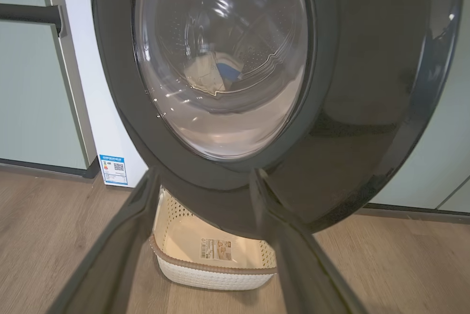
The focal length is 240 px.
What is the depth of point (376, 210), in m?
0.731
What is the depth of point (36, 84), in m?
0.502
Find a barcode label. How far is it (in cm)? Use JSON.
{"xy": [215, 247], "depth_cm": 59.6}
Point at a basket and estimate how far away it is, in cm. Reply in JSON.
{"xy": [240, 260], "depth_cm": 57.5}
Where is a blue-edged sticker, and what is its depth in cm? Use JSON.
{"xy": [113, 163], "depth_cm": 63.5}
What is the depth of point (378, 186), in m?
0.159
